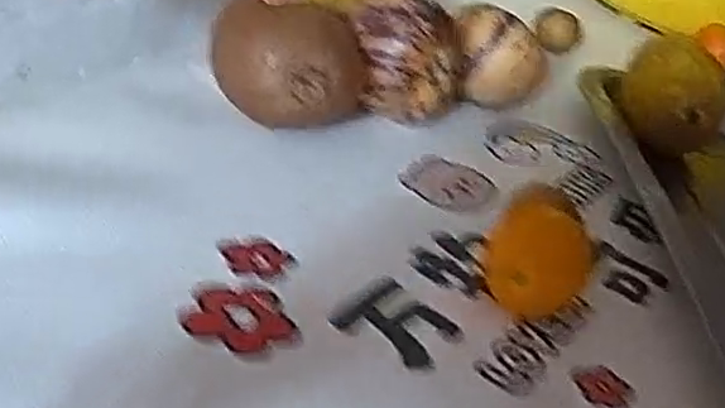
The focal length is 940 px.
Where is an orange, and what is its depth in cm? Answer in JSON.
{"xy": [534, 257], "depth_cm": 26.9}
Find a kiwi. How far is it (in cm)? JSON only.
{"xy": [288, 65], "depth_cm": 32.4}
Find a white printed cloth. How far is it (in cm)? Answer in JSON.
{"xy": [42, 317], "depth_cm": 23.7}
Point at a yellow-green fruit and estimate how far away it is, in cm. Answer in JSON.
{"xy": [673, 96], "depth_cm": 38.0}
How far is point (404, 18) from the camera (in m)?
0.351
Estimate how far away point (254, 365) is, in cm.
24.0
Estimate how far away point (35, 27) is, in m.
0.322
